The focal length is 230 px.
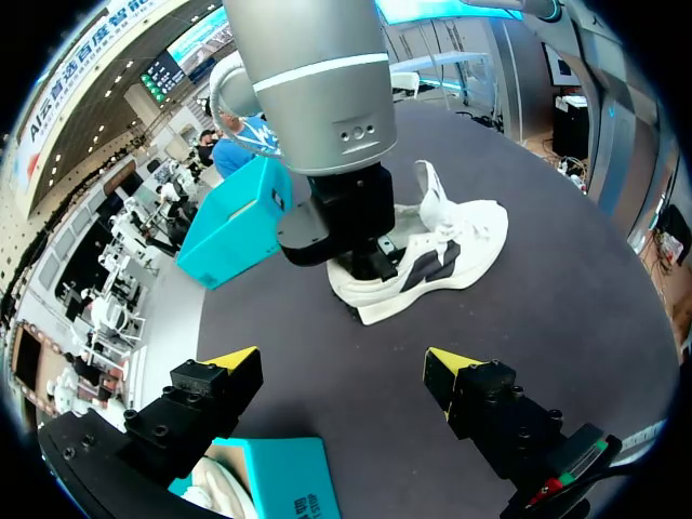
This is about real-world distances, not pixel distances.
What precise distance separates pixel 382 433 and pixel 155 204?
628.0 cm

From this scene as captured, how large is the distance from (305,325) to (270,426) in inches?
7.43

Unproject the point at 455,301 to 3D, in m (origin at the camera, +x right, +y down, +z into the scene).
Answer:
(0.159, 0.051, 0.296)

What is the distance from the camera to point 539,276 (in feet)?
0.815

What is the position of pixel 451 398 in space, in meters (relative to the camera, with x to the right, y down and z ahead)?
(0.043, 0.053, 0.072)

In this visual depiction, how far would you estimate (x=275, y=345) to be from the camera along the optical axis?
38.2 centimetres

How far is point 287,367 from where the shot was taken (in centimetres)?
34.7

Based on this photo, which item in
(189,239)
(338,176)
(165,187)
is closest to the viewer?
(338,176)

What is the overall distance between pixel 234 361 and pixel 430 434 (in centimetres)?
25.7

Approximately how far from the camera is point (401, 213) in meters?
0.289

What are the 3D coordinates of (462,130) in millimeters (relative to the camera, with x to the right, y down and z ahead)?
(353, -402, 529)

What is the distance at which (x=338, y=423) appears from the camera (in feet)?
0.857

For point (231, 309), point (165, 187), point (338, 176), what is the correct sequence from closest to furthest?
point (338, 176) < point (231, 309) < point (165, 187)

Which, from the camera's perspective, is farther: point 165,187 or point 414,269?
point 165,187

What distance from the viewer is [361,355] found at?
31.1 cm

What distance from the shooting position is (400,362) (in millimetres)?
281

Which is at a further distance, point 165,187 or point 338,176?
point 165,187

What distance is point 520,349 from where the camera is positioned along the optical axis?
0.701 feet

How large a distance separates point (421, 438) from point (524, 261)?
0.293 meters

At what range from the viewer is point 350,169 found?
0.145 m

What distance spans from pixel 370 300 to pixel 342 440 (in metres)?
0.202

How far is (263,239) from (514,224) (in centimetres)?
51.4

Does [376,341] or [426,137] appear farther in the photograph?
[426,137]
